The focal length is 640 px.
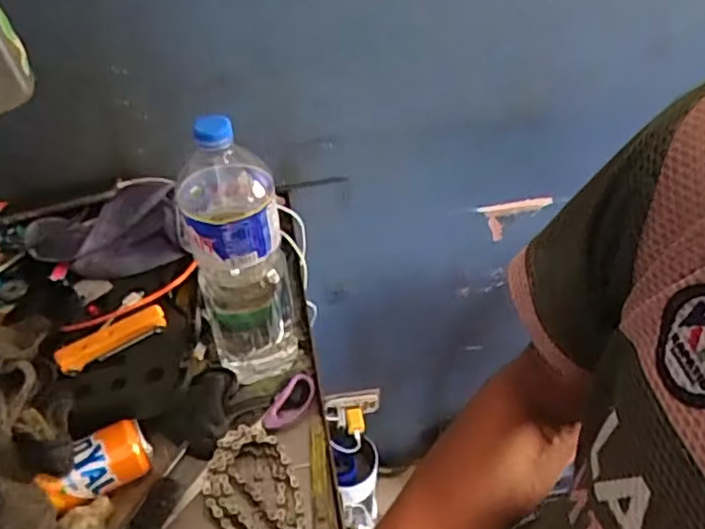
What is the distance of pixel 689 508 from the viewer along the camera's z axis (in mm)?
232

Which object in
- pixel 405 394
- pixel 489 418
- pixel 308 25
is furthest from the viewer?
pixel 405 394

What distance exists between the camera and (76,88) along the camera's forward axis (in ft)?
2.711

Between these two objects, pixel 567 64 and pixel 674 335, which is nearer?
pixel 674 335

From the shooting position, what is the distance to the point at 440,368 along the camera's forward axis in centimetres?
134.2

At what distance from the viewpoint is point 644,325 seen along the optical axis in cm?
26.9

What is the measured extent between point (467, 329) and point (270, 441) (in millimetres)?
707

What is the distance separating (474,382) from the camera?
137.7 cm

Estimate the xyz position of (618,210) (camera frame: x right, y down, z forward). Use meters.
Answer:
(0.121, -0.024, 0.288)

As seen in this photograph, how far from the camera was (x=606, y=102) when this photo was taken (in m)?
0.990

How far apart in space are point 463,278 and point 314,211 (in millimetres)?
323

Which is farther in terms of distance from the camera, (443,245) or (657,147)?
(443,245)

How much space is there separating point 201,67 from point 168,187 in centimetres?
18.1

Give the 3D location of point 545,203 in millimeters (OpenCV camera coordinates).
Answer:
(327, -103, 1073)

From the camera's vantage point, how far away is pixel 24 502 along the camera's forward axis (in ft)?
1.826

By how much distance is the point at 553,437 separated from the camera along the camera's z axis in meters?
0.460

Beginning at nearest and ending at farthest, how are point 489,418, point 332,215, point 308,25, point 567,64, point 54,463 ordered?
point 489,418 < point 54,463 < point 308,25 < point 567,64 < point 332,215

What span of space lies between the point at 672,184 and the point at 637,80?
0.826 m

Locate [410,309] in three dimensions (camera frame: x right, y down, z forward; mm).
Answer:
(109, 85, 1195)

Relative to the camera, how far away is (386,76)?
847 mm

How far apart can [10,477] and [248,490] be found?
0.676ft

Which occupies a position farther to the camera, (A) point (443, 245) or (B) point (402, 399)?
(B) point (402, 399)

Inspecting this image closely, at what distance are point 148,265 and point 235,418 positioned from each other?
0.707ft
